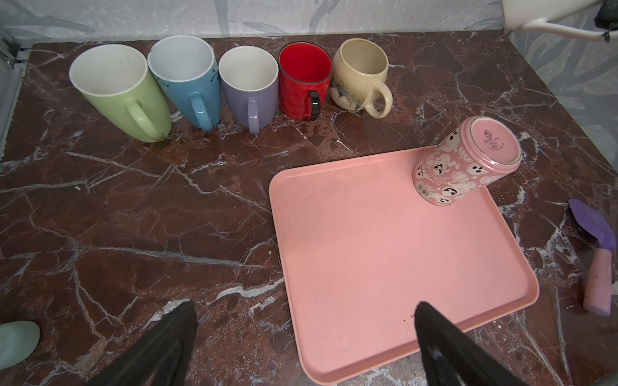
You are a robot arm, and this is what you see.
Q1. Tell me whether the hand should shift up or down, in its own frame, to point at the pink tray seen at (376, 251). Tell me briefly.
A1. Move the gripper down.

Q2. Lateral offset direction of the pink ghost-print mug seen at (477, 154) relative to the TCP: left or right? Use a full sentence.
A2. With respect to the fingers, the pink ghost-print mug seen at (477, 154) is located on the right.

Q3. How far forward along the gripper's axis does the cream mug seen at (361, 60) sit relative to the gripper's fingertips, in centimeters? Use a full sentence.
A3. Along where the gripper points, the separation between its tips and the cream mug seen at (361, 60) is 39.8 cm.

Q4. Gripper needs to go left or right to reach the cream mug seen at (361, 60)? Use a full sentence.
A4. Horizontally, the cream mug seen at (361, 60) is offset from the gripper to the right.

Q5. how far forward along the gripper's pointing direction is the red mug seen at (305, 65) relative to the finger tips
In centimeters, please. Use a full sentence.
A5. The approach depth from the fingertips to the red mug seen at (305, 65) is about 37.2 cm.

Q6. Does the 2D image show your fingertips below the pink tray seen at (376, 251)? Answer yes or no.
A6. Yes.

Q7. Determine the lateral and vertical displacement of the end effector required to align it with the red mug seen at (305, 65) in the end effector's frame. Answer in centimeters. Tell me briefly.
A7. Shift 0.3 cm to the left and 10.3 cm up.

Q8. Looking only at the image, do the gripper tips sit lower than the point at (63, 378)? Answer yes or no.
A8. No.

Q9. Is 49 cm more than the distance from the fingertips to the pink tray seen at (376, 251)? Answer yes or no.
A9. yes

